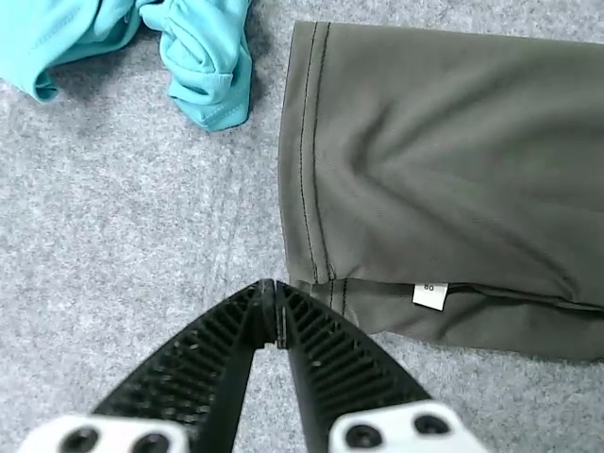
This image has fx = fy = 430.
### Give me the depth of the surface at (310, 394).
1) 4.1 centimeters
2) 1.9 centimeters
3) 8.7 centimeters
3

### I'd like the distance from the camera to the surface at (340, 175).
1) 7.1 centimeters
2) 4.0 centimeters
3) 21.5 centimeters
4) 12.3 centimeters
3

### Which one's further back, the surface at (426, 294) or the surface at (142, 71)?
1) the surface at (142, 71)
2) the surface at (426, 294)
1

